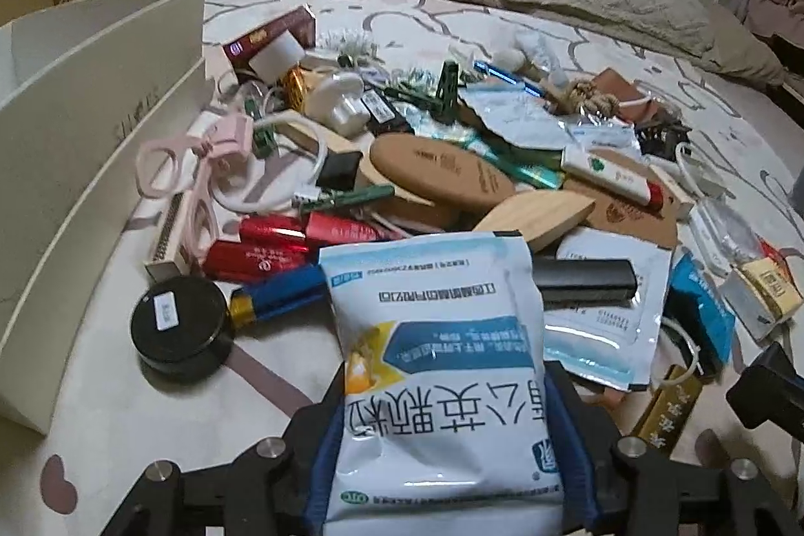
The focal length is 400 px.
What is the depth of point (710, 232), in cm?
28.8
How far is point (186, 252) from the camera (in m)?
0.172
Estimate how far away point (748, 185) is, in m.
0.411
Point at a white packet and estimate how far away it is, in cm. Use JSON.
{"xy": [445, 460], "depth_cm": 8.5}
